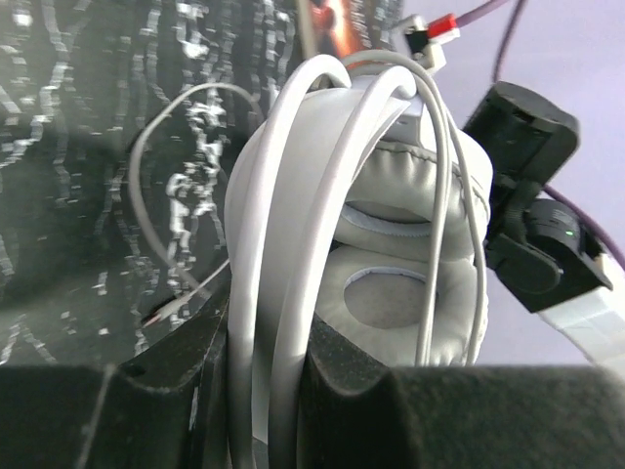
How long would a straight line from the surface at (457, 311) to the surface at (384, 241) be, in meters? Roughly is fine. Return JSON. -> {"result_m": 0.05}
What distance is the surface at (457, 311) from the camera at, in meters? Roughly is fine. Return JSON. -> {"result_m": 0.23}
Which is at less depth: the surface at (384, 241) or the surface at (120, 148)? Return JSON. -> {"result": "surface at (384, 241)"}
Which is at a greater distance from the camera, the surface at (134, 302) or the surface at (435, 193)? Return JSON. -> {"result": "surface at (134, 302)"}
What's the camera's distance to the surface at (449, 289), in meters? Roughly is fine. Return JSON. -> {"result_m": 0.23}
